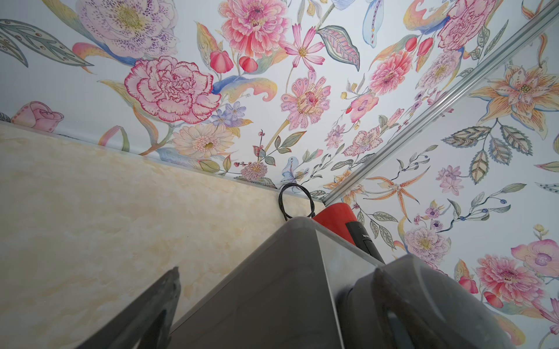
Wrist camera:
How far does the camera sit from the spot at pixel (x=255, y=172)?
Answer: The spot at pixel (x=255, y=172) sits 24.6 in from the camera.
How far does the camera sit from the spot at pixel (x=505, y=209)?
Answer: The spot at pixel (x=505, y=209) sits 22.3 in from the camera.
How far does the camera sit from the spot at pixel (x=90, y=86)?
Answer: The spot at pixel (x=90, y=86) sits 12.6 in from the camera.
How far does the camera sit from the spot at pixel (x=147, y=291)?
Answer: The spot at pixel (x=147, y=291) sits 3.0 in from the camera.
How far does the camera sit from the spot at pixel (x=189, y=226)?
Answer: The spot at pixel (x=189, y=226) sits 15.3 in from the camera.
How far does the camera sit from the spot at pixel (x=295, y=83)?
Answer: The spot at pixel (x=295, y=83) sits 17.9 in from the camera.
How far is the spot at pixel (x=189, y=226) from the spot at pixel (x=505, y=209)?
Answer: The spot at pixel (x=189, y=226) and the spot at pixel (x=505, y=209) are 33.6 in apart.
